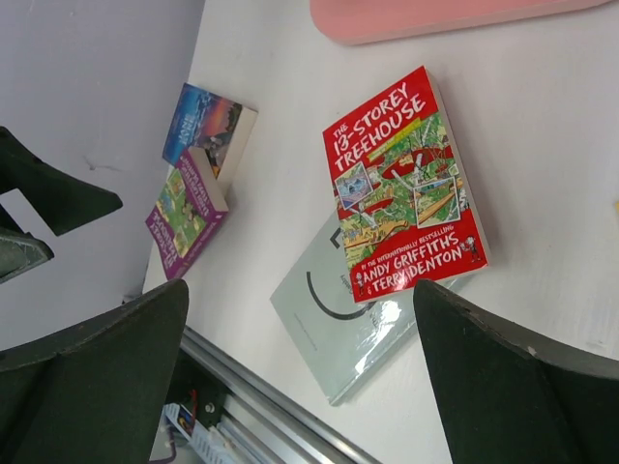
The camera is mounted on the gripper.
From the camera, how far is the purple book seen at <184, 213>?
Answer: Around 605 mm.
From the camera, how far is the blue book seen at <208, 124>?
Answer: Around 617 mm.
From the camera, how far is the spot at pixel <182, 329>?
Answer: Around 142 mm.
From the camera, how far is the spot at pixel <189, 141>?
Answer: Around 653 mm.
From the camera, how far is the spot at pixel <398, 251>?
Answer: Around 344 mm.
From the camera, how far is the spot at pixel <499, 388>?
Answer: Around 84 mm.
